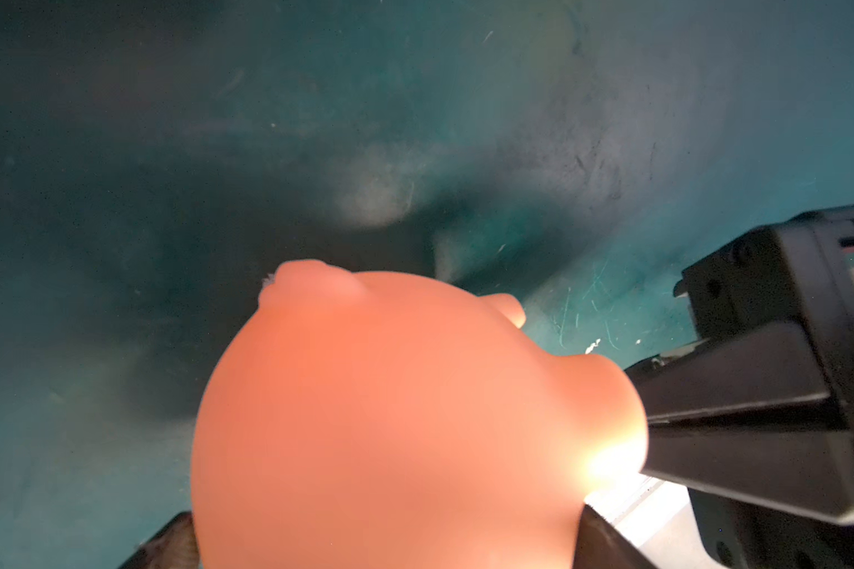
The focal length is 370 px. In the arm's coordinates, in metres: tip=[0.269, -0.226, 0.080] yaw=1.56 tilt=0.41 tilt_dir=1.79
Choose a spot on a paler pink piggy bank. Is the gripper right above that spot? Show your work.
Paler pink piggy bank: pixel (403, 447)
Spot straight below the gripper: (318, 360)
Gap right in the picture ≈ -0.001 m
Gap up in the picture ≈ 0.027 m, after correcting for the viewing angle (in raw pixels, the point is below the landing spot)
Picture right, in the arm's axes = (cos(yaw), sin(yaw)) = (cos(1.56), sin(1.56)) = (0.011, 1.000)
Picture up, in the arm's axes = (-sin(yaw), cos(yaw)) = (-1.000, 0.011)
Move = gap right × picture right + gap up × picture up = -0.001 × (0.011, 1.000) + 0.027 × (-1.000, 0.011) = (-0.027, -0.001) m
New position = tip + move = (0.269, -0.226) + (-0.027, -0.001) = (0.242, -0.227) m
Distance to move = √((-0.027)² + (-0.001)²) = 0.027 m
Lined up (within 0.02 m)? 0.027 ≥ 0.02, so no
